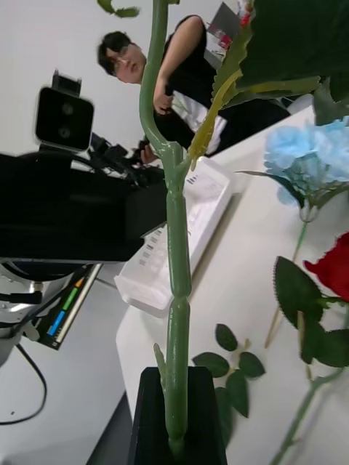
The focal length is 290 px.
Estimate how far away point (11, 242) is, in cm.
16.0
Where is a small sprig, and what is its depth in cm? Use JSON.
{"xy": [235, 391], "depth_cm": 35.2}
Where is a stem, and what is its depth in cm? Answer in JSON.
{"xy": [276, 318], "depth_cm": 36.1}
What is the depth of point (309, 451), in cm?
24.8
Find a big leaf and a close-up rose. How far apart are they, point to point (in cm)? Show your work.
Big leaf: pixel (292, 289), depth ≈ 26.4 cm
Close-up rose: pixel (334, 270), depth ≈ 25.0 cm
Gap in the image plane ≈ 3.7 cm
Depth gap = 26.4 − 25.0 = 1.4 cm
Straight-line distance = √(gap in the image plane² + depth gap²) = √(3.7² + 1.4²) = 4.0 cm
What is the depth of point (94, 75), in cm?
197.7
